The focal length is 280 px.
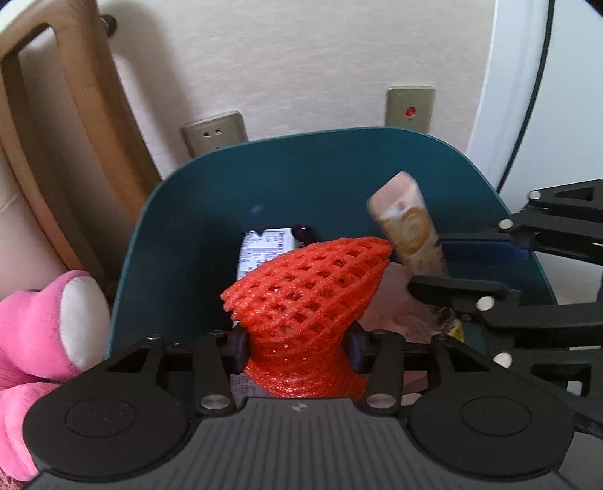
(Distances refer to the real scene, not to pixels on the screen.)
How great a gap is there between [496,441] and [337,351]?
7.5 cm

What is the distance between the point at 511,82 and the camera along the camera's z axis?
300 millimetres

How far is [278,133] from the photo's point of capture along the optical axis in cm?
38.3

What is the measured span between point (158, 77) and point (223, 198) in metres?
0.223

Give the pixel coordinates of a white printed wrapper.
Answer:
(264, 248)

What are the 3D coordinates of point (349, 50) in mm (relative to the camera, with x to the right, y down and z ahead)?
(62, -263, 297)

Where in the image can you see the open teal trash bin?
[320,162]

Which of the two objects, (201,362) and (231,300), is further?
(231,300)

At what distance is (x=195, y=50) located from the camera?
0.258 meters

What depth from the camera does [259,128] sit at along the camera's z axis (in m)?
0.370

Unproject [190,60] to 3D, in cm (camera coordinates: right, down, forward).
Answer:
(-13.6, -23.4, 26.6)

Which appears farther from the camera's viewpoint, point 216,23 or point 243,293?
point 216,23

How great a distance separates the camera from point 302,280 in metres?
0.113

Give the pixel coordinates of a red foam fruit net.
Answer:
[309, 290]

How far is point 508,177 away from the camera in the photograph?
0.432 meters

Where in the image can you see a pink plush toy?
[45,331]

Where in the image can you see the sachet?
[409, 230]

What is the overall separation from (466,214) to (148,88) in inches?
14.88

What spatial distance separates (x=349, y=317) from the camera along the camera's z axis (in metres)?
0.110

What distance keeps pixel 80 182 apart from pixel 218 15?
0.906 ft

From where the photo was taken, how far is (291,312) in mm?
104

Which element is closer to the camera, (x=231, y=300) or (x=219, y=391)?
(x=219, y=391)
